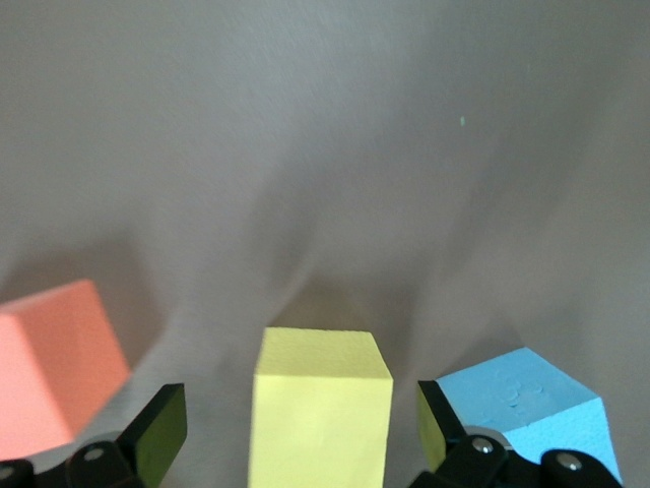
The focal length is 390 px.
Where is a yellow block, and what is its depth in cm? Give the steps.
Position in the image: (323, 381)
Endpoints: (253, 407), (389, 414)
Size in pixels = sqrt((389 - 253)^2 + (414 - 407)^2) = 136 px
Real size ≈ 5.6 cm
Distance = focal length * real size / size in pixels = 390 * 5.6 / 136 = 16.1 cm
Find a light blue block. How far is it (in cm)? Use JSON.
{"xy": [515, 395], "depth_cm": 20.0}
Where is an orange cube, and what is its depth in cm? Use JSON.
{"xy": [64, 366], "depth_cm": 17.5}
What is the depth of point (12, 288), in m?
0.209
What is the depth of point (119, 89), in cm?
19.8
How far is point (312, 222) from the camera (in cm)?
21.4
